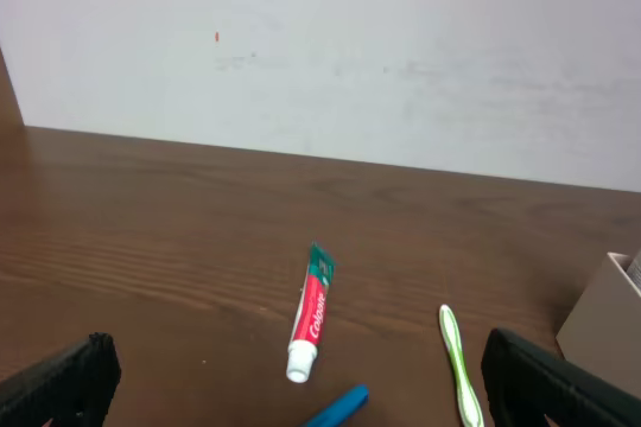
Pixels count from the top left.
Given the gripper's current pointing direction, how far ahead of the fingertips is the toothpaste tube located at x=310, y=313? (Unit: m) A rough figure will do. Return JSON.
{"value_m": 0.17}

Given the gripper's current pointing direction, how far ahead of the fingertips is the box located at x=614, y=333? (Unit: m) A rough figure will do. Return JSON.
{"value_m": 0.12}

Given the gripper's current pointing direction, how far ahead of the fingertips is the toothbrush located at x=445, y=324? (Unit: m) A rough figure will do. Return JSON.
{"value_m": 0.18}

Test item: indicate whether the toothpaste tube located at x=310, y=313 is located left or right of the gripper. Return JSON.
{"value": "right"}

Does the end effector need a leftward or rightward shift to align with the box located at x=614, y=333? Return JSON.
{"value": "right"}

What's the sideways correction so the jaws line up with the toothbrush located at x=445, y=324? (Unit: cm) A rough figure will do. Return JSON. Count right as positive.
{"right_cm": 13}

